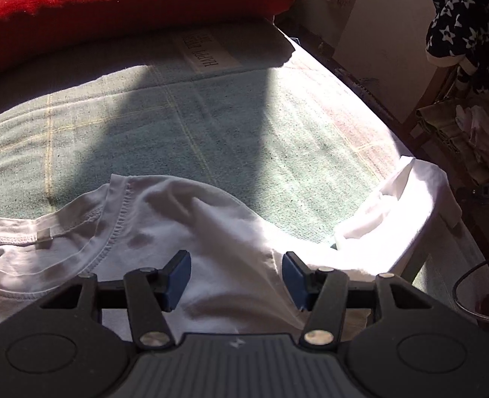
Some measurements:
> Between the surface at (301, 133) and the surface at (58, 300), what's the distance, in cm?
Close to 31.6 cm.
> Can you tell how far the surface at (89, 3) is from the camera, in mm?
It's roughly 304 mm from the lens.
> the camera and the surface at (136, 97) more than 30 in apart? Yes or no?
No.
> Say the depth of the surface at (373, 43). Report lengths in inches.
Close to 48.1 in.
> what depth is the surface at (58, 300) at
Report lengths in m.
It's 0.069 m away.
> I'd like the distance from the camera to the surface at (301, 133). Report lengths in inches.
Looks like 13.2 in.
